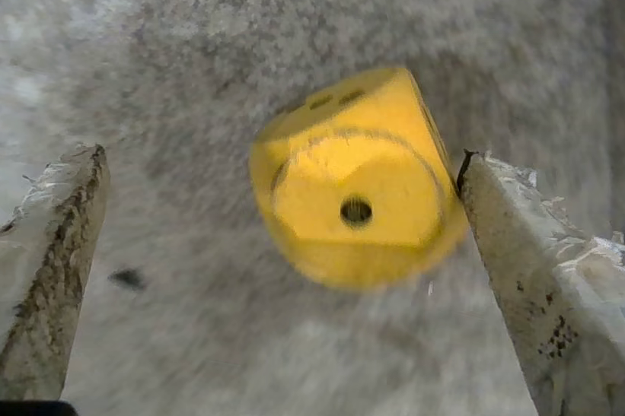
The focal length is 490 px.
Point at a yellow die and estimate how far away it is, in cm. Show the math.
Position in the image: (360, 208)
Edges: (266, 225), (444, 150)
Span in the image = √((444 - 266)² + (225 - 150)²) = 193 px
Physical span ≈ 4.9 cm
Distance from the camera = focal length × physical span / span in the image = 490 × 4.9 / 193 = 12.4 cm
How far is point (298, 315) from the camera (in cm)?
21.2
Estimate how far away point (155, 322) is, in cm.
23.2
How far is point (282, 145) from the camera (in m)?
0.124
